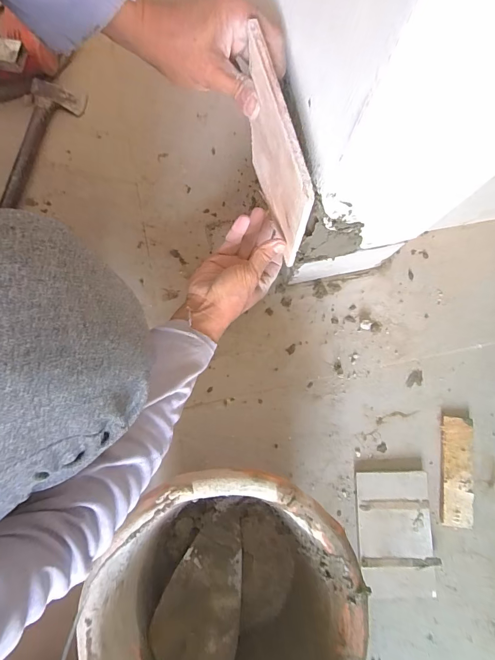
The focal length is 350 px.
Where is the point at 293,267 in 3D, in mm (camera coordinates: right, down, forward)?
(59, -81, 458)

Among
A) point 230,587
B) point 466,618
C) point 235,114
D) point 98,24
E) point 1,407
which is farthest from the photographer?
point 235,114

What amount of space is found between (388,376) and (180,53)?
452 mm

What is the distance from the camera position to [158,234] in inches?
21.22

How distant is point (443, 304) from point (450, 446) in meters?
0.206

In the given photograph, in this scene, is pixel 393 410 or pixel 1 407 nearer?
pixel 1 407

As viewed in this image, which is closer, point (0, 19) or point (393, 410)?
point (393, 410)

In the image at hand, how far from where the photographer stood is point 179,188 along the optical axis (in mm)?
554

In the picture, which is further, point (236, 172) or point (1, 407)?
point (236, 172)

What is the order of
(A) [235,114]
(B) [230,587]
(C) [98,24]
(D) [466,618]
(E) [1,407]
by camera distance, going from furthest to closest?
(A) [235,114], (D) [466,618], (B) [230,587], (C) [98,24], (E) [1,407]

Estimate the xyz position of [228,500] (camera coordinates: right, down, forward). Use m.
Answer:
(-0.024, 0.209, 0.435)

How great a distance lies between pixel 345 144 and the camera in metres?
0.231

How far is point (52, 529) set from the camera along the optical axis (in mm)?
246

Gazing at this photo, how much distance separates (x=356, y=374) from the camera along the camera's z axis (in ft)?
1.680

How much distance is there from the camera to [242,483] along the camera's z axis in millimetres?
332

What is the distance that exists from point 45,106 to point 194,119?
23.0 centimetres

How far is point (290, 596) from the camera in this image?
41.2cm

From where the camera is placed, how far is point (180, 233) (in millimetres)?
541

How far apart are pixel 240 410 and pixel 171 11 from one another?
1.412ft

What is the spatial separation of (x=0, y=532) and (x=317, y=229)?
0.355 meters

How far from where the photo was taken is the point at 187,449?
496mm

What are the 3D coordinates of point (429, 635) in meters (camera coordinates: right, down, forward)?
(0.232, 0.390, 0.451)

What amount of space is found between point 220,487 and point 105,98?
0.604m
